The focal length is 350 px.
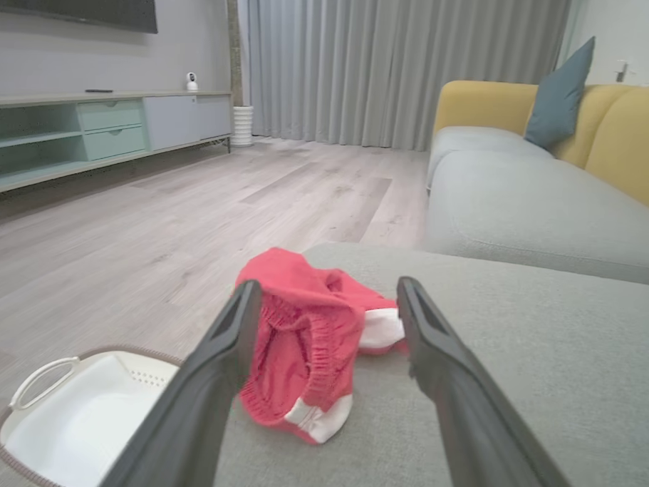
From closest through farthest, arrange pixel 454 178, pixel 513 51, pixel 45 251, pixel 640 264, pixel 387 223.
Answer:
pixel 640 264, pixel 454 178, pixel 45 251, pixel 387 223, pixel 513 51

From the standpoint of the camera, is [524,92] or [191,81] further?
[191,81]

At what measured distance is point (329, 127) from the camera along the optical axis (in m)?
3.917

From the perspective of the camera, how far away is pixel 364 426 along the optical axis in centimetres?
25.2

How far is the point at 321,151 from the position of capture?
3.386 metres

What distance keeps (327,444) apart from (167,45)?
3171 millimetres

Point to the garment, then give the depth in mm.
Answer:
(308,336), 257 mm

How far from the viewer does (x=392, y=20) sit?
11.069 feet

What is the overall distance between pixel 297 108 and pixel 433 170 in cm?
251.6

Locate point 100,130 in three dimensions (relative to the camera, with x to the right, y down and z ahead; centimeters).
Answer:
(-120.1, -60.5, 186.8)

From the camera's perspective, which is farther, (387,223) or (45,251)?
(387,223)

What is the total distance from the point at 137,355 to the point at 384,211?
4.785 feet

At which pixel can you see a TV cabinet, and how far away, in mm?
(63, 132), 1706 mm

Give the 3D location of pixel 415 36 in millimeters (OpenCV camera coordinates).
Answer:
(875, -1983, 3377)

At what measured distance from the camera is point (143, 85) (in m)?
2.519

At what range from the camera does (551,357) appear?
311 millimetres

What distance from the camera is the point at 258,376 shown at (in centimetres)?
27.9

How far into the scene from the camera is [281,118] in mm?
4030

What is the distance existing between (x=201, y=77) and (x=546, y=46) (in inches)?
122.19
